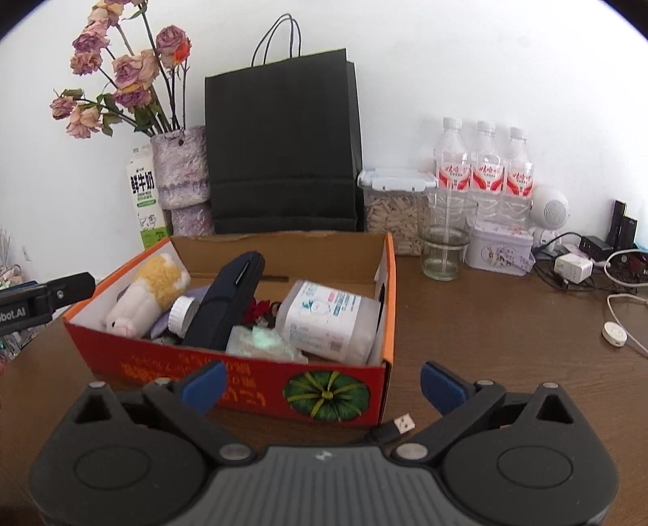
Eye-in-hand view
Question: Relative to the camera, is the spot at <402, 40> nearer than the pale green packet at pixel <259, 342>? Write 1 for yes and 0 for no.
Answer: 0

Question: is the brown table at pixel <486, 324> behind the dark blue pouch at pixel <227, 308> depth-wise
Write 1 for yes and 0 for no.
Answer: 1

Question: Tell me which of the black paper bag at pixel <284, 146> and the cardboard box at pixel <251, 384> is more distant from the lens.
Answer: Probably the black paper bag.

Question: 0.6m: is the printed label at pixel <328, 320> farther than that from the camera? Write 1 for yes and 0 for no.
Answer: 0

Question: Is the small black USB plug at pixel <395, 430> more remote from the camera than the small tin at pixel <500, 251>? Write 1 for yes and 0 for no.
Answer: 0

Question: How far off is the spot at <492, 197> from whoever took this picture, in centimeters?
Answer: It's 43.8cm away.

